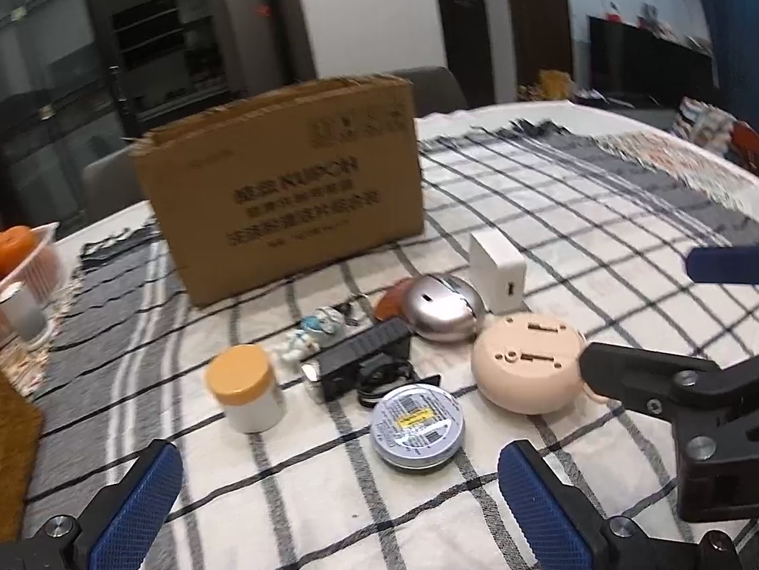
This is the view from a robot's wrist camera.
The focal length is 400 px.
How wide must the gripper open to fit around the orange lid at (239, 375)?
37 mm.
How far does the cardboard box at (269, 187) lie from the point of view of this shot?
296 mm.
